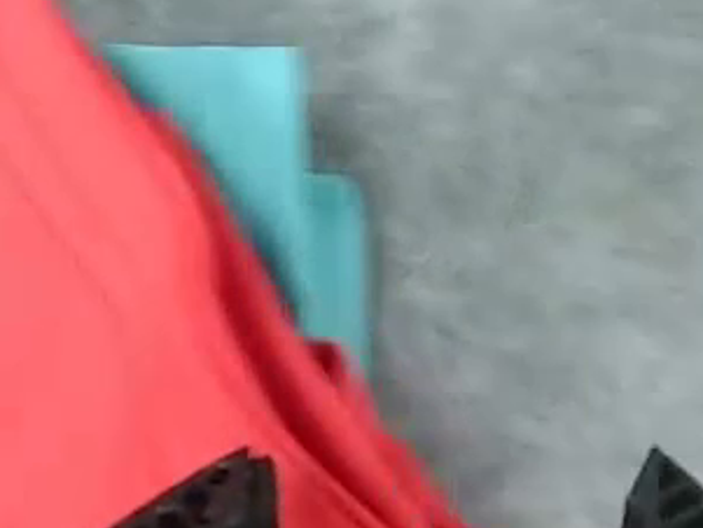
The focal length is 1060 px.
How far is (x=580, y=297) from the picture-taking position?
23.3cm

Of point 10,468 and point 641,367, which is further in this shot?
point 641,367

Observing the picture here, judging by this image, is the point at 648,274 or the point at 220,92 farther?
the point at 648,274

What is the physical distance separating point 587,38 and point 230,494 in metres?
0.146

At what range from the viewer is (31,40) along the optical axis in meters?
0.182

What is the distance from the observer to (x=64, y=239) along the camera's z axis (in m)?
0.183

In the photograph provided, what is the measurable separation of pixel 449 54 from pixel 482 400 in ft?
0.241

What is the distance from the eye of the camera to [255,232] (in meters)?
0.191

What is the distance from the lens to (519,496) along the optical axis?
232mm

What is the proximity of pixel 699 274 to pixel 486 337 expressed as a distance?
0.169ft

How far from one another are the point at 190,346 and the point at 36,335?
0.090ft

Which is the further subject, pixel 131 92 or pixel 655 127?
pixel 655 127

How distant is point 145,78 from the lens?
0.190 meters

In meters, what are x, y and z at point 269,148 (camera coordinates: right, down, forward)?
(-0.014, -0.020, 0.189)

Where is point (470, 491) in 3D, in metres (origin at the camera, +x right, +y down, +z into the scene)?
(0.026, 0.050, 0.230)

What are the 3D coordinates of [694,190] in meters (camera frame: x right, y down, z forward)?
(0.076, -0.016, 0.238)

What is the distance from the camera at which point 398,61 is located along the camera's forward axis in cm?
22.0

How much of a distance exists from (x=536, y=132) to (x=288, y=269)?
6.9 cm

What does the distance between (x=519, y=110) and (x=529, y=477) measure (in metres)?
0.080

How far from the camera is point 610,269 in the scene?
23.4 centimetres

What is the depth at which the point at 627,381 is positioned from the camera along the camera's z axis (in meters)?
0.237
